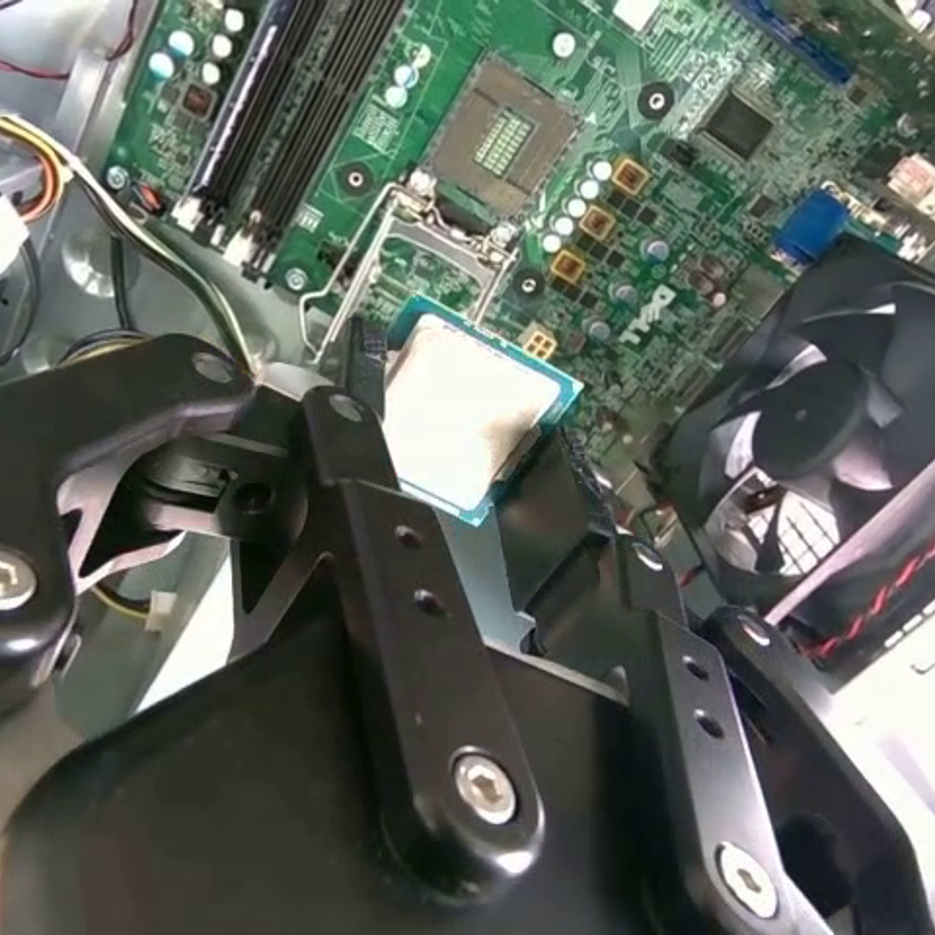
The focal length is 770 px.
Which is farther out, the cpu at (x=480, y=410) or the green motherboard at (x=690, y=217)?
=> The green motherboard.
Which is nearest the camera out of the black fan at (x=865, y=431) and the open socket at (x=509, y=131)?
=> The black fan.
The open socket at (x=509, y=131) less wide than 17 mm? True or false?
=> False.
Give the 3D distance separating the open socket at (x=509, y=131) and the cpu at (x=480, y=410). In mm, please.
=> Approximately 159 mm.
